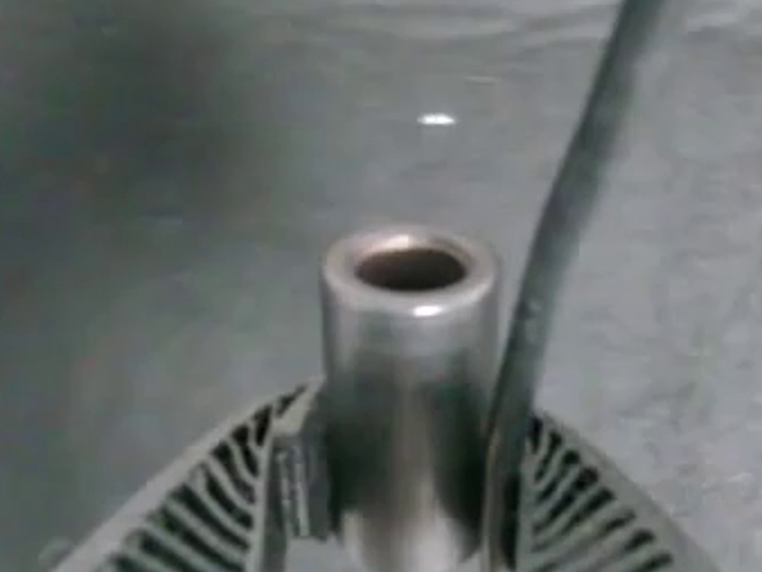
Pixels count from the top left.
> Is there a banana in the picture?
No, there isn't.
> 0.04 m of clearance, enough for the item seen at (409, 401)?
yes
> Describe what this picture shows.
A shiny, hollow metal cylinder stands upright between two ribbed gripper fingers, with a dark cable-like strip beside it and a plain grey surface behind.
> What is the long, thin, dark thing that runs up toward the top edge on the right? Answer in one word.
Cable
